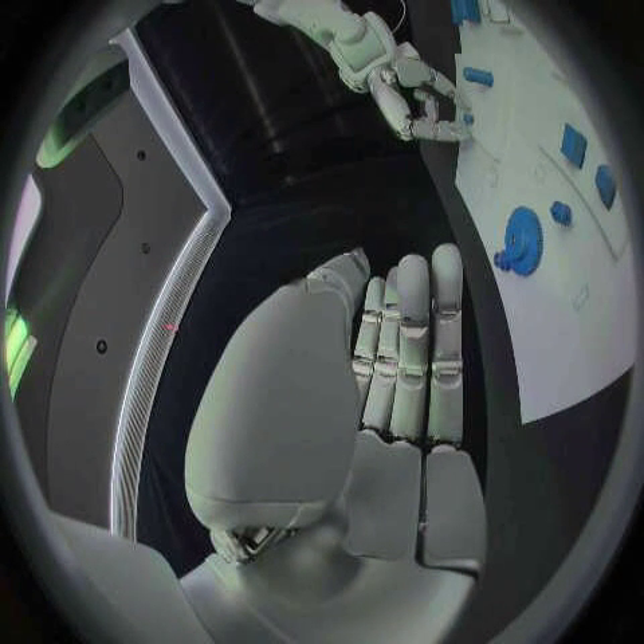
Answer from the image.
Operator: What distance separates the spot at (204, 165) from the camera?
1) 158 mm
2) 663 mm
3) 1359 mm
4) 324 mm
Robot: 3) 1359 mm
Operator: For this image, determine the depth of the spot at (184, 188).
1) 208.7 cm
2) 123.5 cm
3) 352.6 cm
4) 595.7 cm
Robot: 2) 123.5 cm
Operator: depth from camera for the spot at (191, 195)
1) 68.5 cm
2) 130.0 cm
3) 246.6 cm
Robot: 2) 130.0 cm
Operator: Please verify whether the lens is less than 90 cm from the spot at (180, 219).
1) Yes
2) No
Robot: 2) No
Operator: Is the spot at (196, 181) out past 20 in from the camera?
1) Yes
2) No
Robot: 1) Yes
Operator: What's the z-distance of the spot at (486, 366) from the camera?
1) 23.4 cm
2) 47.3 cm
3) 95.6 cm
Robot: 1) 23.4 cm
